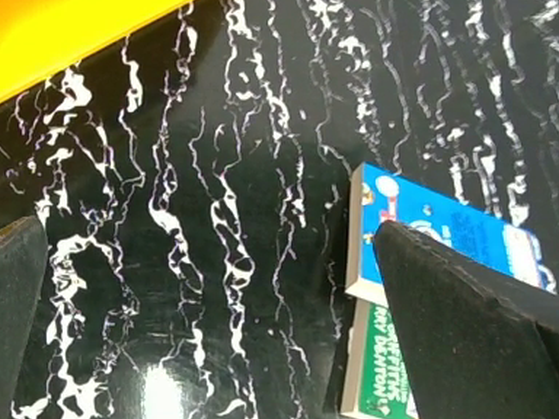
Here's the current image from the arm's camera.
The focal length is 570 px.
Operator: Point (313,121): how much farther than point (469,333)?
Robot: Roughly 18.3 inches
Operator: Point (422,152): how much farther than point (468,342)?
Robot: Roughly 19.9 inches
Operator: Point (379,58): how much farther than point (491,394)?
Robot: Roughly 20.9 inches
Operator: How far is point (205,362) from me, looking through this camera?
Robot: Roughly 18.0 inches
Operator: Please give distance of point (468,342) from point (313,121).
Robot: Roughly 18.8 inches
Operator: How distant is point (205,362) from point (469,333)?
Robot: Roughly 14.9 inches
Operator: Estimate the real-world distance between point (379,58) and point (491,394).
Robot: Roughly 22.5 inches
